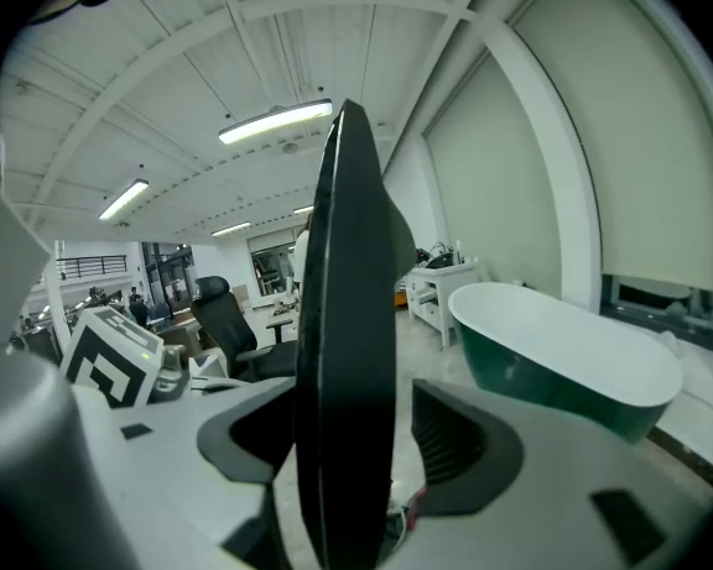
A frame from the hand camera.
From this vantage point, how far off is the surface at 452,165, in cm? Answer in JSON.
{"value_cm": 179.1}

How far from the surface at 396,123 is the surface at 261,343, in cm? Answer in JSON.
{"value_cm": 397.5}

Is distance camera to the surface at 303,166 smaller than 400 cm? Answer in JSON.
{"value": true}

